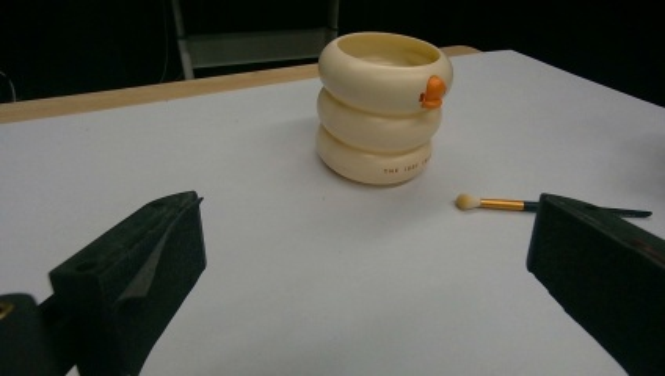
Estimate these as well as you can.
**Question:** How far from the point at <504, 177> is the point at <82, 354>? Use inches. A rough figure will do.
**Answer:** 13 in.

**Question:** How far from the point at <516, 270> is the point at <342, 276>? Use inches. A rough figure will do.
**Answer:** 5 in.

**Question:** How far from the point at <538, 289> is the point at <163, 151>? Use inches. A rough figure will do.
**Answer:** 12 in.

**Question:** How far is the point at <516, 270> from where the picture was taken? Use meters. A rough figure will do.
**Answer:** 0.23 m.

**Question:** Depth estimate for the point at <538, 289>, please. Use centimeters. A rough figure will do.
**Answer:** 22 cm.

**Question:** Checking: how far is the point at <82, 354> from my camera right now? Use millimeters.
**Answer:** 58 mm.

